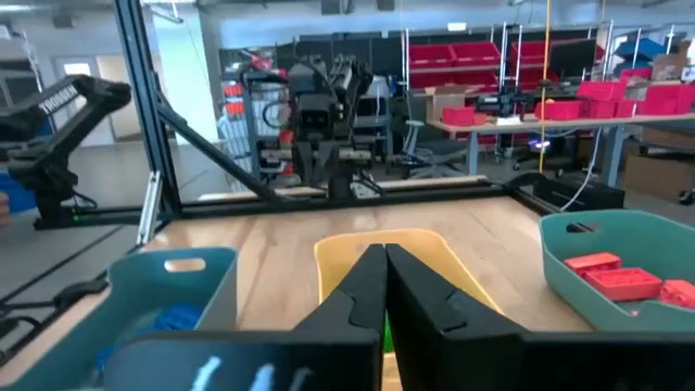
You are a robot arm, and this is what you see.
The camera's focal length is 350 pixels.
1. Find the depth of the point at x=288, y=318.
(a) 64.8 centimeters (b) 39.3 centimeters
(b) 39.3 centimeters
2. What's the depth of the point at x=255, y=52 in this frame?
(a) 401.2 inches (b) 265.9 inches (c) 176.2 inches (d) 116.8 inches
(c) 176.2 inches
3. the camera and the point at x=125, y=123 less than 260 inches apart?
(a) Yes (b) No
(a) Yes
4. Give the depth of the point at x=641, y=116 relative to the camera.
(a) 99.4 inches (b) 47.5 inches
(a) 99.4 inches
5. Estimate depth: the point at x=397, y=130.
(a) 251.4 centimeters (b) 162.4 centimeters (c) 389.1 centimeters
(c) 389.1 centimeters
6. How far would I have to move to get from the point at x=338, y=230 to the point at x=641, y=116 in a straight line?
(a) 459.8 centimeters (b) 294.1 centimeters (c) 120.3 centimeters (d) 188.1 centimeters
(b) 294.1 centimeters
